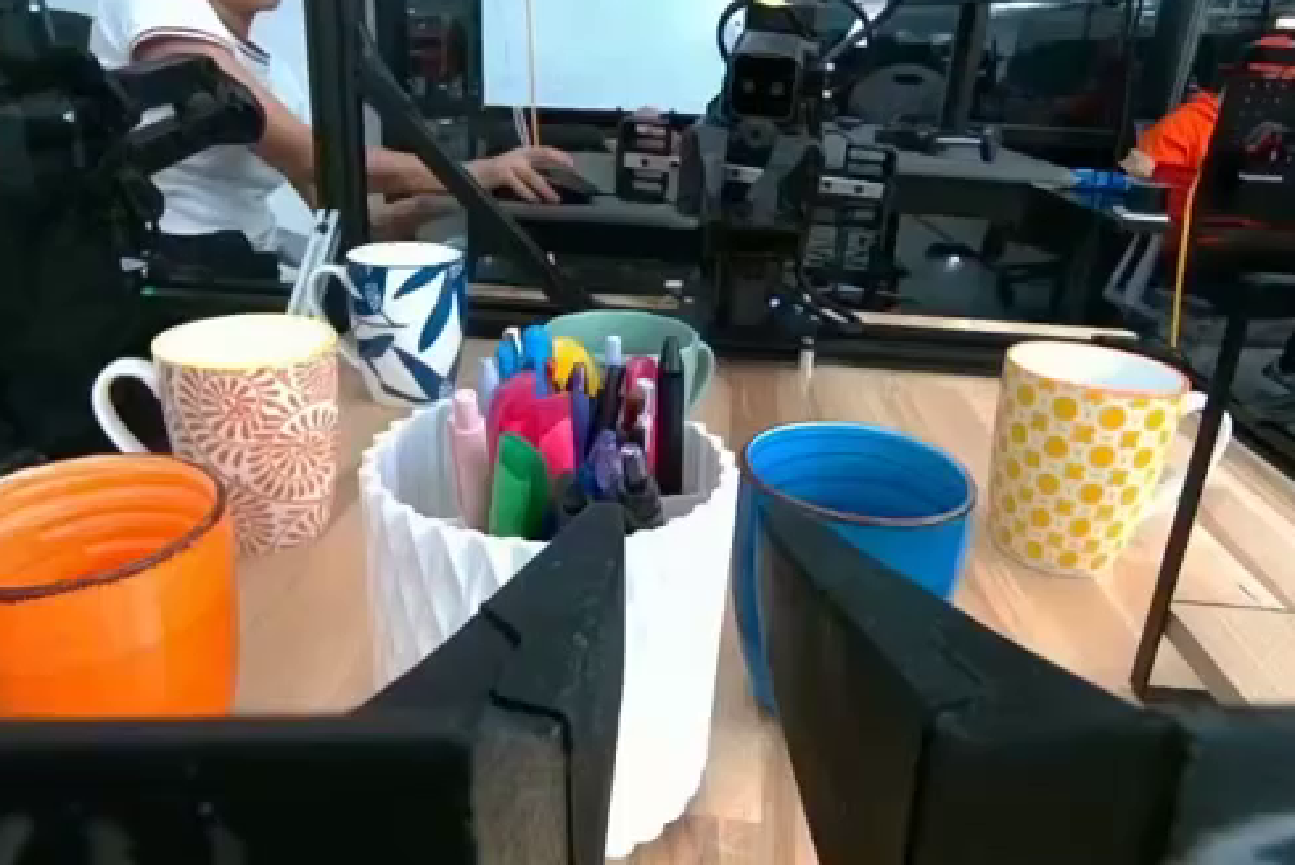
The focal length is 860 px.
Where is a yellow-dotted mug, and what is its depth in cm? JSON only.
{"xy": [1095, 403], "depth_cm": 40.3}
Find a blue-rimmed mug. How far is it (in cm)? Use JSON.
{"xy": [403, 279], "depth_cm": 58.8}
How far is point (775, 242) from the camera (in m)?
0.72
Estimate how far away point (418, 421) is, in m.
0.30
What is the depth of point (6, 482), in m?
0.28
